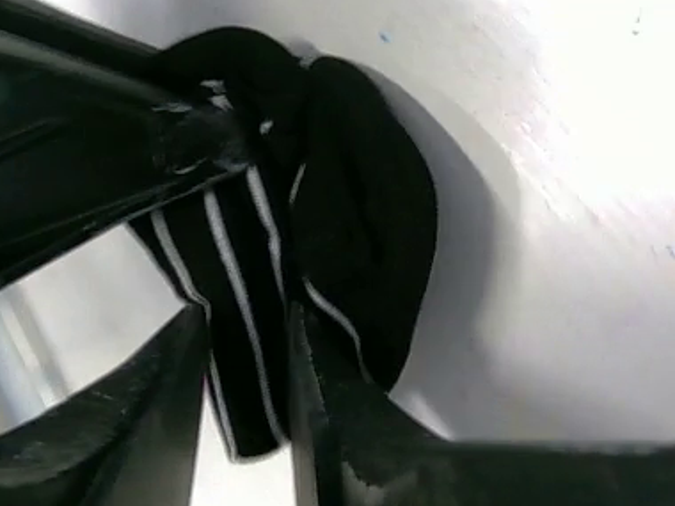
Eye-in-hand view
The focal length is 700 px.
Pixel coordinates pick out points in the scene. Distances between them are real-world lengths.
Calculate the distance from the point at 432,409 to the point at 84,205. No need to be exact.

About 8 cm.

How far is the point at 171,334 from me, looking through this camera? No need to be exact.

About 12 cm.

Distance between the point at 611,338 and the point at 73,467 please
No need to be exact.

About 8 cm.

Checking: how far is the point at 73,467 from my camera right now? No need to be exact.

About 7 cm.

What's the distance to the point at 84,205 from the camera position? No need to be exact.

About 14 cm.

